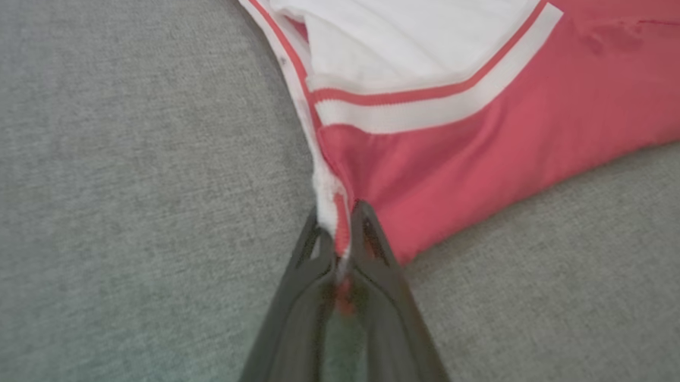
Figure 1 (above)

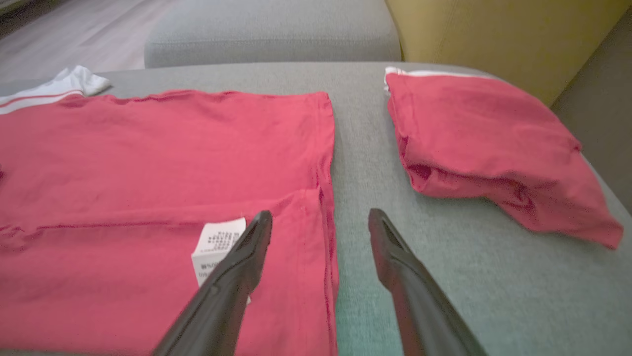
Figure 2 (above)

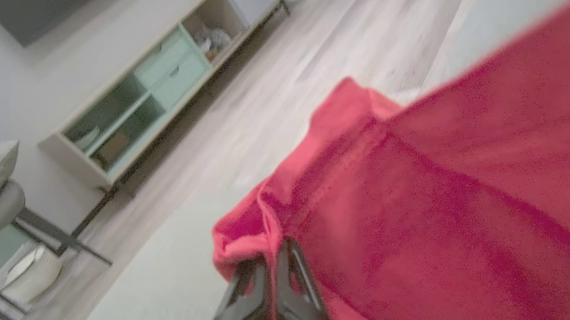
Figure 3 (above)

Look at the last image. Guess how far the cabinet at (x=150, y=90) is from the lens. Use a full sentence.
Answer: From the lens, the cabinet at (x=150, y=90) is about 80.9 in away.
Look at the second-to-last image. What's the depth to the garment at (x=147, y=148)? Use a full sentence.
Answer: The distance from the camera to the garment at (x=147, y=148) is 8.1 in.
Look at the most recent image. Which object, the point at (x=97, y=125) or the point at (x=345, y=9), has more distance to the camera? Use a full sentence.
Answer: Depth comparison of the point at (x=97, y=125) and the point at (x=345, y=9): the farther is the point at (x=345, y=9).
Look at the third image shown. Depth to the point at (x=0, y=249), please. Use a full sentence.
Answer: Measured from the camera, the point at (x=0, y=249) is 74.4 in away.
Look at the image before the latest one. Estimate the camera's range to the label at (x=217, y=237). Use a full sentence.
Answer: The label at (x=217, y=237) appears at a camera distance of 5.8 in.
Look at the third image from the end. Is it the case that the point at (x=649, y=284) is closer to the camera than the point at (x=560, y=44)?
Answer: yes
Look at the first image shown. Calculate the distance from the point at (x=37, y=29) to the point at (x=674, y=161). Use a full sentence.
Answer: The straight-line distance between the point at (x=37, y=29) and the point at (x=674, y=161) is 10.9 in.
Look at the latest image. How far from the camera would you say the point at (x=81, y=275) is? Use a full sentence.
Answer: The distance between the lens and the point at (x=81, y=275) is 62.6 in.
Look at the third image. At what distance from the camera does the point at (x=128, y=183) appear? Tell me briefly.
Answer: The depth of the point at (x=128, y=183) is 85.9 in.
